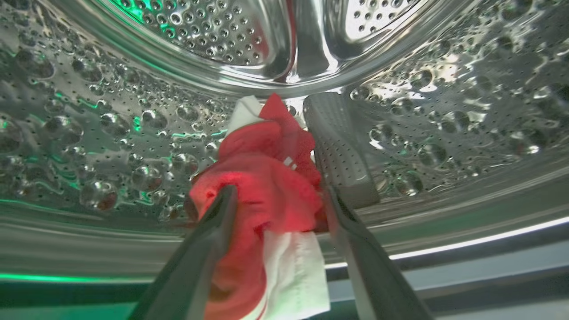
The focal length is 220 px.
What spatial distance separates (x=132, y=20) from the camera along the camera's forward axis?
21.4cm
